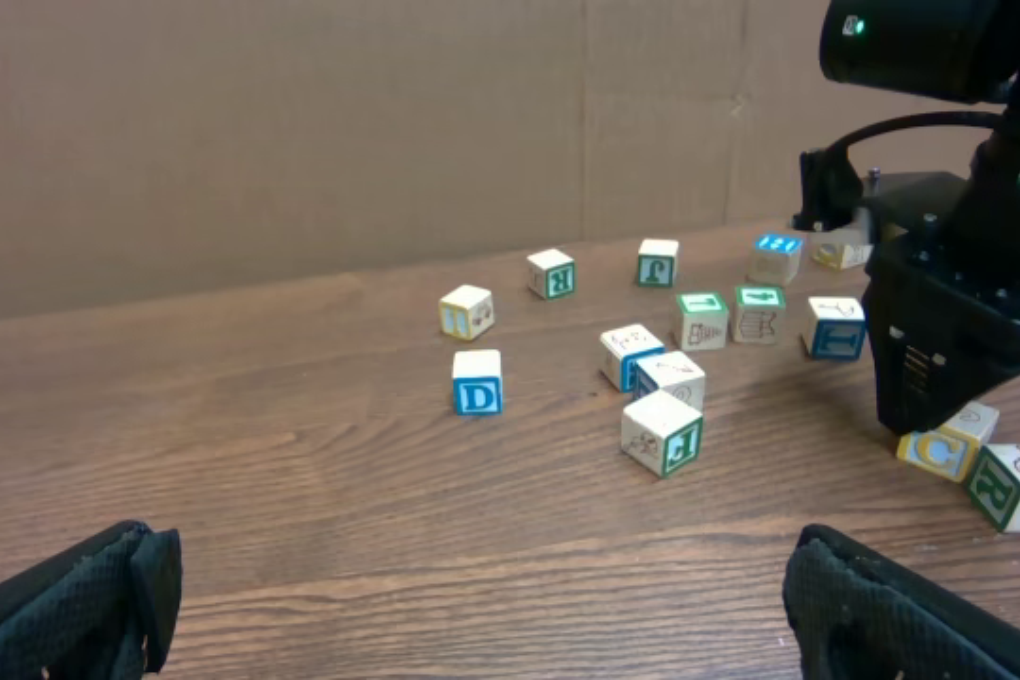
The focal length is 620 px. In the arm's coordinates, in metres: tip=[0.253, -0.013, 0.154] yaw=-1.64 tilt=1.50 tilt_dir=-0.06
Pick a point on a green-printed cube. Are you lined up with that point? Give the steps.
Green-printed cube: at (1015, 486)
Spot straight below the gripper: below the picture
Gap right in the picture ≈ 0.234 m
Gap up in the picture ≈ 0.135 m
Picture right, in the arm's axes = (cos(yaw), sin(yaw)) = (cos(-1.64), sin(-1.64)) = (-0.069, -0.998)
Picture up, in the arm's axes = (-sin(yaw), cos(yaw)) = (0.998, -0.069)
Move = gap right × picture right + gap up × picture up = 0.234 × (-0.069, -0.998) + 0.135 × (0.998, -0.069) = (0.119, -0.243) m
New position = tip + move = (0.253, -0.013) + (0.119, -0.243) = (0.372, -0.256) m
Length of the move = √(0.119² + (-0.243)²) = 0.271 m
Lined up (within 0.02 m)? 0.271 ≥ 0.02, so no
